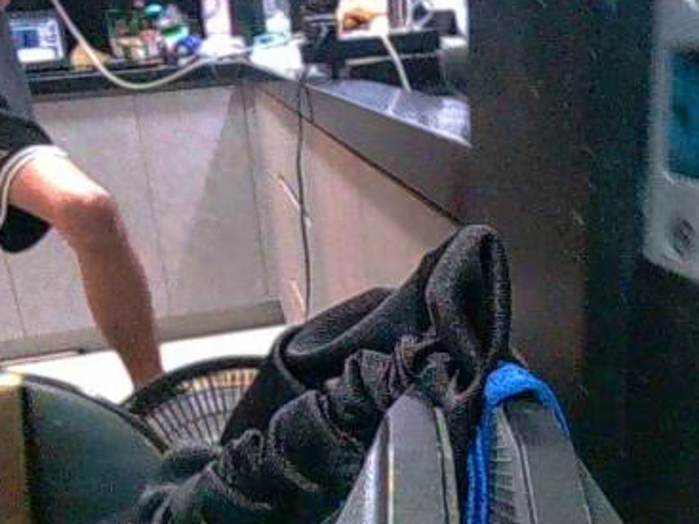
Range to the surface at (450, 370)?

9.8 centimeters

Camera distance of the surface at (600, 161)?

18.1 centimeters

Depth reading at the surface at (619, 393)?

19.8 centimeters

